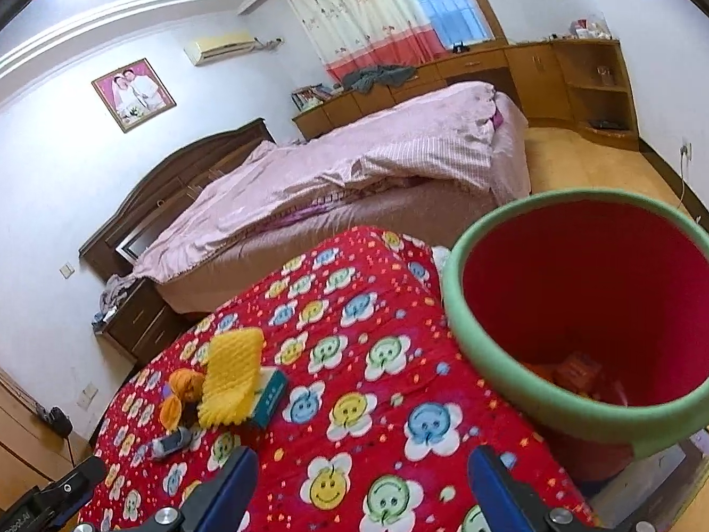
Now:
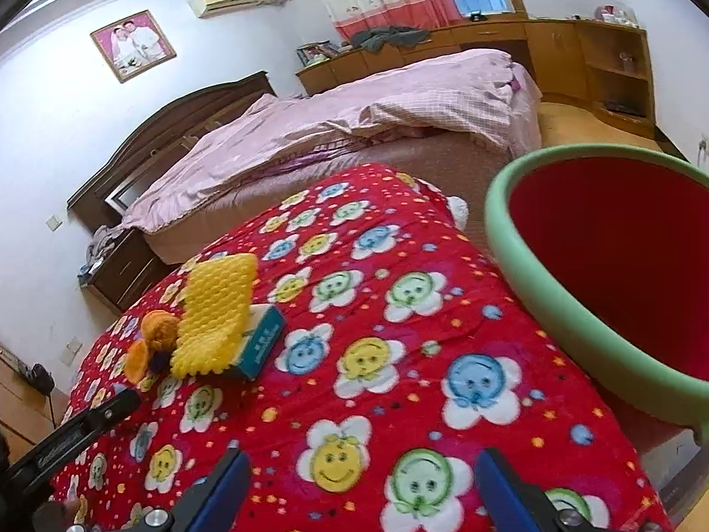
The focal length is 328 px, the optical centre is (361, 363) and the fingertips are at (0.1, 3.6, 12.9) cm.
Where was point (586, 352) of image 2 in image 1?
[518, 396]
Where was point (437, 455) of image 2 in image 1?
[399, 479]
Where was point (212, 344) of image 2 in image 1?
[232, 401]
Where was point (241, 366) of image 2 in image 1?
[255, 418]
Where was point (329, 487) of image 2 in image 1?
[323, 505]
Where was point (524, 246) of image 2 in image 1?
[470, 315]
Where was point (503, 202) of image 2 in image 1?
[457, 273]
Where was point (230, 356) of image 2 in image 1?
[247, 410]
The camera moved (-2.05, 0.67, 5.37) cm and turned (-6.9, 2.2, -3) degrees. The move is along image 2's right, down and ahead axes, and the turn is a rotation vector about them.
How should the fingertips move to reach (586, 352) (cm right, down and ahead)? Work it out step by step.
In image 1: (518, 396)
Lens distortion: too large to triangulate
Depth ≈ 12.0 cm
Right of the camera ≈ 10.0 cm
Down from the camera ≈ -0.5 cm
From the fingertips = (right, down, depth) - fingertips = (10.0, -0.5, 12.0) - (0.1, 3.6, 12.9) = (9.9, -4.1, -0.9) cm
Between the fingers? no
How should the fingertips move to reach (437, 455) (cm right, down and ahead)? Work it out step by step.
In image 1: (399, 479)
Lens distortion: small
With the camera's turn undone = (399, 479) rotated by (6.9, -2.2, 3) degrees = (380, 437)
Parallax in x = 380 - 437 = -57 px
Pixels from centre = 380 - 361 = 19 px
Depth = (focal length × move right - pixels from centre × move ahead) / parallax = (328 × (-2.05) - 19 × 5.37) / (-57) = (-672.4 - 102.03) / (-57) = -774.43 / (-57) = 13.6 cm
Right of the camera ≈ 3.3 cm
Down from the camera ≈ 4.0 cm
From the fingertips = (right, down, depth) - fingertips = (3.3, 4.0, 13.6) - (0.1, 3.6, 12.9) = (3.2, 0.4, 0.7) cm
Between the fingers? maybe
